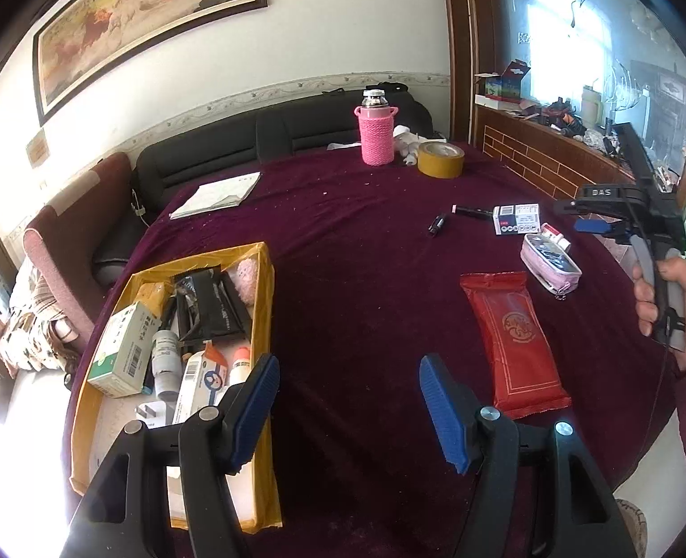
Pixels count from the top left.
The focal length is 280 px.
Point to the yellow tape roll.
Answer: (x=440, y=159)
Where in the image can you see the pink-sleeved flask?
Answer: (x=377, y=130)
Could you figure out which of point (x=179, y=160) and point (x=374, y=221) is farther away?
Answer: point (x=179, y=160)
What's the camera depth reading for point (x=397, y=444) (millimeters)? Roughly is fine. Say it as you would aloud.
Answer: one hundred eighty-six millimetres
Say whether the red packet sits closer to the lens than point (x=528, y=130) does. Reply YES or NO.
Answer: YES
